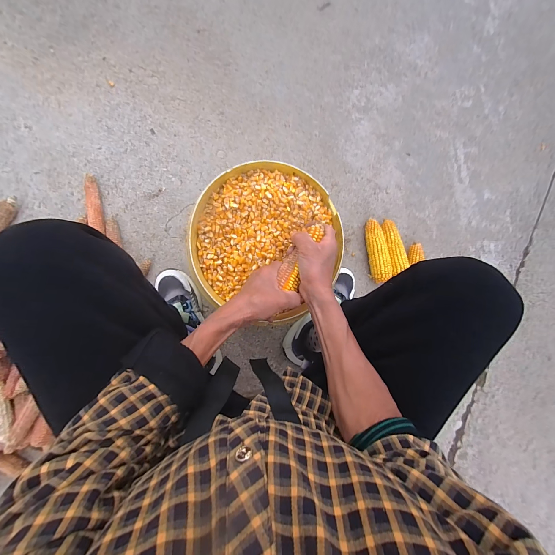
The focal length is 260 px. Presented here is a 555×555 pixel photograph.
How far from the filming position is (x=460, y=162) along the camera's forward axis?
0.779 meters

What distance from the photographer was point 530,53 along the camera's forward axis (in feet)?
2.705

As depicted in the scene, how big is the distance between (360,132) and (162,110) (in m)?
0.534

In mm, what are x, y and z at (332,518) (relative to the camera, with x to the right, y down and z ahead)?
(35, 154, 166)

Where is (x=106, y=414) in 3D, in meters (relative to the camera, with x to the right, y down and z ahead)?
(-0.158, 0.128, 0.246)

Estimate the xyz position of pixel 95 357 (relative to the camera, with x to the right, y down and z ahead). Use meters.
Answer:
(-0.190, 0.084, 0.279)

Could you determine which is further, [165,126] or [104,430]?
[165,126]

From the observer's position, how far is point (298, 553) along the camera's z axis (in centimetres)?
15.1

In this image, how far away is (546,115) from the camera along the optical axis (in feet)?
2.674

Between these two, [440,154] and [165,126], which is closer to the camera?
[165,126]

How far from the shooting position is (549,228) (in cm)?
80.3

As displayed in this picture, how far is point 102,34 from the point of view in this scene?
68.1 centimetres

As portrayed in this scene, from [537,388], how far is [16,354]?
116.6 cm

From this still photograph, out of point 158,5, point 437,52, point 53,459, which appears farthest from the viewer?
point 437,52

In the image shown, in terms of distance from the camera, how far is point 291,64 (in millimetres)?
731

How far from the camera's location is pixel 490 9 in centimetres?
81.6

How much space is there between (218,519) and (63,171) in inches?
31.02

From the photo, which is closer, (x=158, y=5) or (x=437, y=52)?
(x=158, y=5)

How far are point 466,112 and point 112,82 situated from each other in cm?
99.2

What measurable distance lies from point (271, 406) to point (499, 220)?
34.29 inches

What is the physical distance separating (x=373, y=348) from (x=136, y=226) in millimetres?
605

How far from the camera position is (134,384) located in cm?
26.7

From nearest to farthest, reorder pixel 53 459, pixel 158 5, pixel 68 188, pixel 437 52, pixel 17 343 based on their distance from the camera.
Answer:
pixel 53 459 < pixel 17 343 < pixel 68 188 < pixel 158 5 < pixel 437 52
